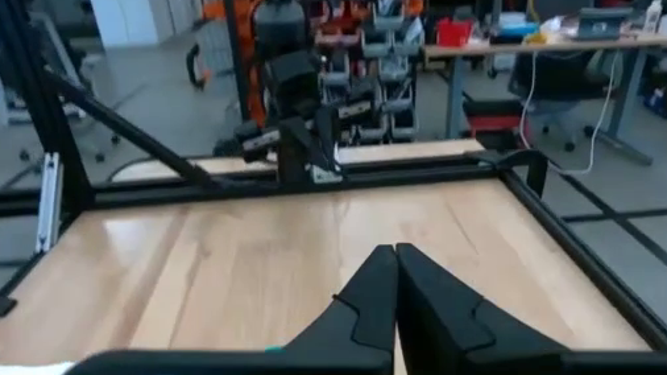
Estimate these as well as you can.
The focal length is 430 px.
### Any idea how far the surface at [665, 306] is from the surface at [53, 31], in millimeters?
3554

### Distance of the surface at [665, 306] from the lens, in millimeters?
1534

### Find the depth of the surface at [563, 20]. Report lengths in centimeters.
242.6

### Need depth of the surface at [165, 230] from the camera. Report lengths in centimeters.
66.4

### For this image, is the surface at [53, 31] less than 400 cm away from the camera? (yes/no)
Yes

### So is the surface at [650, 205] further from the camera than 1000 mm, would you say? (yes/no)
Yes

